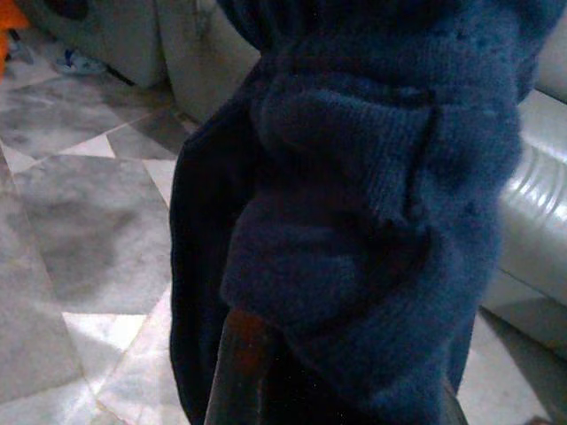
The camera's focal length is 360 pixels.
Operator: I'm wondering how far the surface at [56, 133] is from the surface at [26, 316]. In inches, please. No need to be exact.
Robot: 20 in
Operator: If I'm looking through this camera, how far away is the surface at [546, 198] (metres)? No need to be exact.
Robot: Depth: 0.69 m.
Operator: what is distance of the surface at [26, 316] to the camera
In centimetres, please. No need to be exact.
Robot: 72 cm or so.
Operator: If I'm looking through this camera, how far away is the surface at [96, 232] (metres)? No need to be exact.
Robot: Depth: 0.85 m.
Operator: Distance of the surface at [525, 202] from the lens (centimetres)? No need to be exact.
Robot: Looks like 69 cm.
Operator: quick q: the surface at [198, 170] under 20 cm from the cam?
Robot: yes
